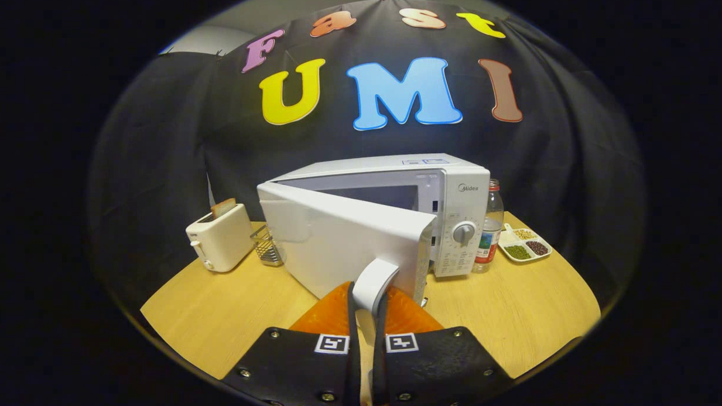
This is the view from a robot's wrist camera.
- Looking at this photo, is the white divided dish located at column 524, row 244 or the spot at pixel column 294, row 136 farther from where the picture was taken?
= spot at pixel column 294, row 136
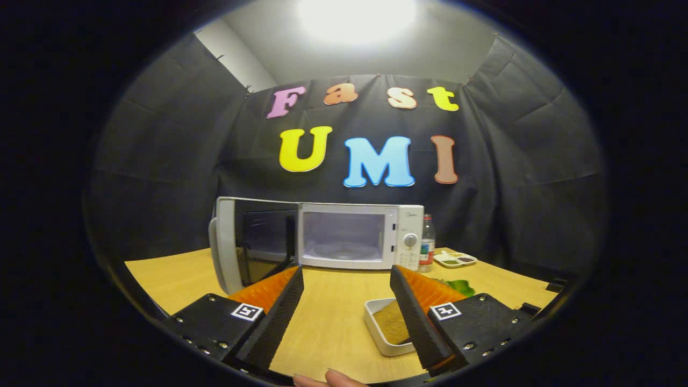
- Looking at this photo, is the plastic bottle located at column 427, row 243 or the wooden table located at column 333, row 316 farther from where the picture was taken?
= plastic bottle
